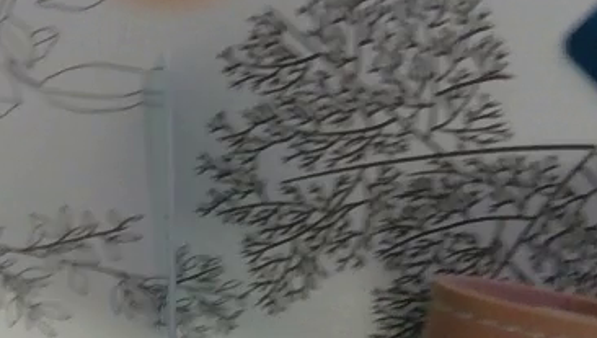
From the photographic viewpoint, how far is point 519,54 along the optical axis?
12.2cm

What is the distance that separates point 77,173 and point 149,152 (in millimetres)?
13

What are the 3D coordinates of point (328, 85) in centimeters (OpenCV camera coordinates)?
(0.4, -1.4, 12.0)

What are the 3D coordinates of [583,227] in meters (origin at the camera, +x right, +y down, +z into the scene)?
(0.045, 0.010, 0.125)

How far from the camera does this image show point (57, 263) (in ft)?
0.396

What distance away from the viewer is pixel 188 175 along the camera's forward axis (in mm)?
120

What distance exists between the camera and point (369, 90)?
12.1 cm

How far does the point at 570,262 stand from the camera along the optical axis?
125mm

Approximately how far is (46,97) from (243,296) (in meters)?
0.049

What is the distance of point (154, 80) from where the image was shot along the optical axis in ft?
0.389

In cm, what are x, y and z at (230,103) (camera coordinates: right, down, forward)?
(-1.2, -1.1, 12.0)

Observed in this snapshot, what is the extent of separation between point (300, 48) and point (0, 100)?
2.07 inches

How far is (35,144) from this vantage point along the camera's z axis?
11.8 centimetres

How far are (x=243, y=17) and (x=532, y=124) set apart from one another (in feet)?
0.163

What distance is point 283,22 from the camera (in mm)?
119

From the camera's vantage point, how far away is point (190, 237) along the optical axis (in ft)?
0.399
